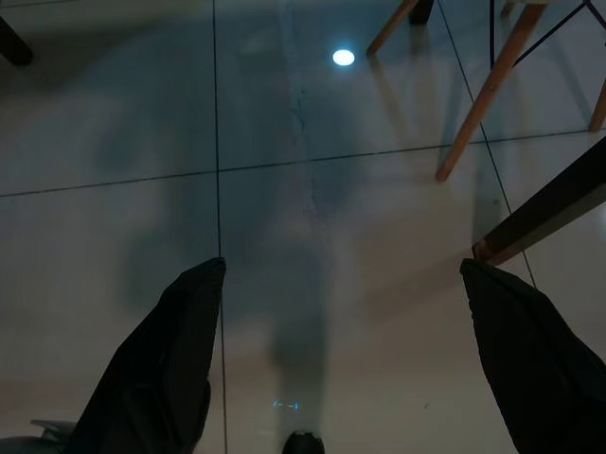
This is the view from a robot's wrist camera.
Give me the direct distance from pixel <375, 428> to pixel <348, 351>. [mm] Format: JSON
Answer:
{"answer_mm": 127}
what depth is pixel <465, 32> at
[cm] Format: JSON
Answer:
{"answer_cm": 92.7}
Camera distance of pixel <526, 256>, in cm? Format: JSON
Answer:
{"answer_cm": 71.3}
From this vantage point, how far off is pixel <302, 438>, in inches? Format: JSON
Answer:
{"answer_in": 24.2}
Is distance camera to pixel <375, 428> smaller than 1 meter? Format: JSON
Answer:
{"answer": true}
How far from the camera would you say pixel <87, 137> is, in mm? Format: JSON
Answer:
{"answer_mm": 879}
